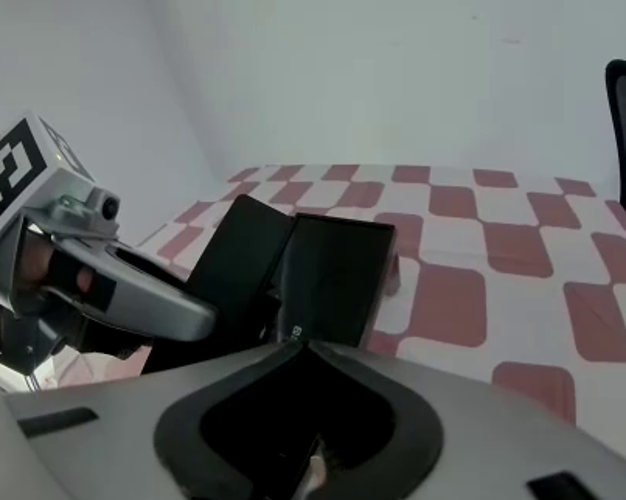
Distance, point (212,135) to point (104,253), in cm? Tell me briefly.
Measured point to point, point (212,135) and point (104,253) are 147.0 cm apart.
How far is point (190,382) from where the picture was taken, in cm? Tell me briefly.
From where the picture was taken, point (190,382) is about 6.6 cm away.
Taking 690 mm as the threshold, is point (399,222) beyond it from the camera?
No.
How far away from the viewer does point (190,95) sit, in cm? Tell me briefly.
Looking through the camera, point (190,95) is about 113.9 cm away.
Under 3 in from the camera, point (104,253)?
No.
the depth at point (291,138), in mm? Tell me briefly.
In this image, the depth of point (291,138) is roughly 1088 mm.
